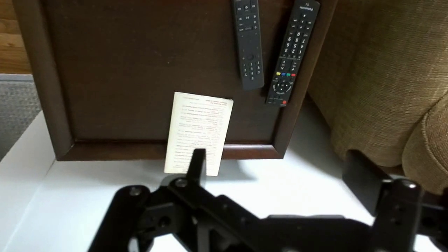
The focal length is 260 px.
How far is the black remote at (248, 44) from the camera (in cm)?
47.8
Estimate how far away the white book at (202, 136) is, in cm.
57.1
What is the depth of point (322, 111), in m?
0.889
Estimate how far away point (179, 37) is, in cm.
46.3
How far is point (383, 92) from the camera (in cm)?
57.7
